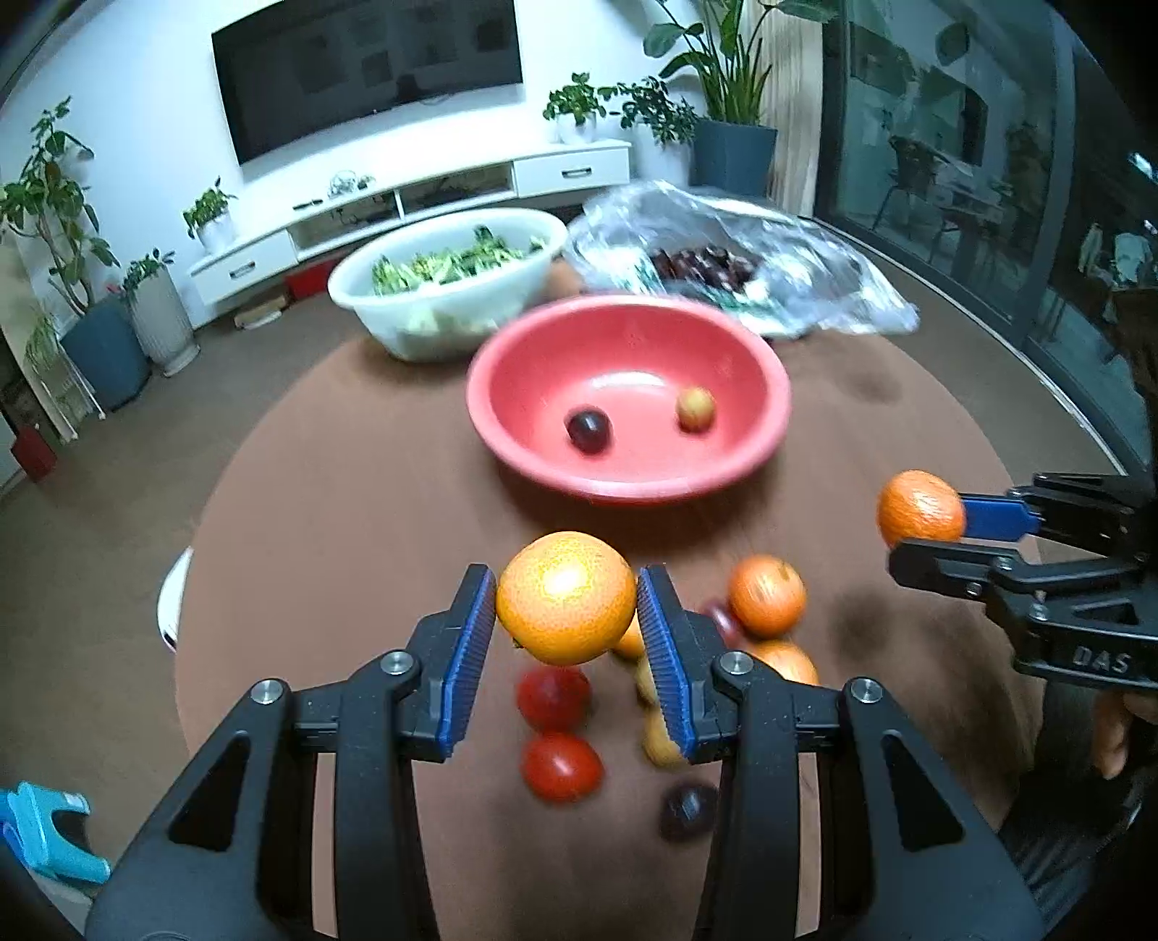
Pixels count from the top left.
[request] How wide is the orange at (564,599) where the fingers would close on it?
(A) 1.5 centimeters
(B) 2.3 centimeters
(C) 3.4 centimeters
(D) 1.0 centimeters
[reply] (C) 3.4 centimeters
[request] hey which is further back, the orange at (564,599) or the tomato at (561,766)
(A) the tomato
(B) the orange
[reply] (A) the tomato
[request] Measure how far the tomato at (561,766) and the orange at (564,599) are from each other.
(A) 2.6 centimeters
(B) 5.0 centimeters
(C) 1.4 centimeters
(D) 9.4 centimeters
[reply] (D) 9.4 centimeters
